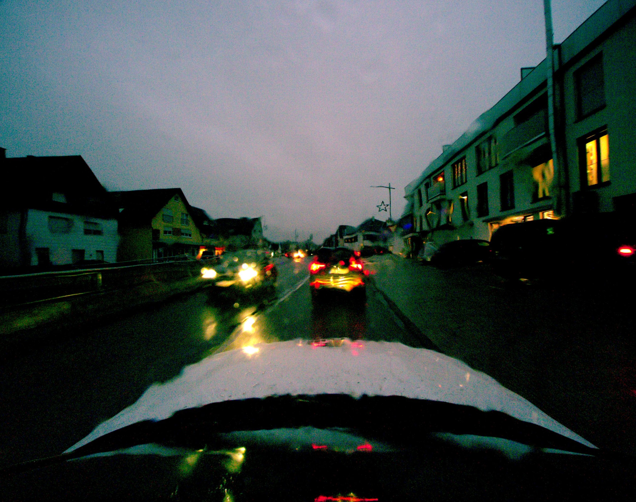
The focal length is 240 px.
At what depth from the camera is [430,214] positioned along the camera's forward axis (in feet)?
93.2

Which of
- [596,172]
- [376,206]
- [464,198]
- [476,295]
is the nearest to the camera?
[476,295]

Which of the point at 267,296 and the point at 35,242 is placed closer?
the point at 267,296

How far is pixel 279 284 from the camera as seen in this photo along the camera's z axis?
1087cm

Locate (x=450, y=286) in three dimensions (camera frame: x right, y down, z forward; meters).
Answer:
(4.47, 1.28, 8.32)

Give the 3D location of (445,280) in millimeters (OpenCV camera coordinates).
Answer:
(4946, 1229, 9581)

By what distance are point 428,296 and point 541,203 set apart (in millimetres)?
11262

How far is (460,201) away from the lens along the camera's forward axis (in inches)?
831

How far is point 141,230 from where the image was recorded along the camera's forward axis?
111ft

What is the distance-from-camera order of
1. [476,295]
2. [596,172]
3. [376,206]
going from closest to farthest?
[476,295]
[596,172]
[376,206]

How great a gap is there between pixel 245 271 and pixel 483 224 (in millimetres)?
17924

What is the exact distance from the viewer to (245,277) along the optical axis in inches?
323

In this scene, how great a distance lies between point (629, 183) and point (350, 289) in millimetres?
11613

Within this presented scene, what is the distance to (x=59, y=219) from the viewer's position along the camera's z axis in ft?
78.6

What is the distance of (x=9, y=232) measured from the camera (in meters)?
21.4

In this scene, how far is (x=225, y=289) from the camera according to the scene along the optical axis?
8153 mm

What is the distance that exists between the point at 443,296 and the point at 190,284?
9.58 meters

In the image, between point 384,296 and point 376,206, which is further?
point 376,206

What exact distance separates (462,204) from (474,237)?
11.4ft

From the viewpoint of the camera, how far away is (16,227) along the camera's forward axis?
842 inches

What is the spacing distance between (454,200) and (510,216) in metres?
7.36

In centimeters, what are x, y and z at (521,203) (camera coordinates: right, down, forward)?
(1195, -277, 1430)

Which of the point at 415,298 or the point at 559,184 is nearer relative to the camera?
the point at 415,298
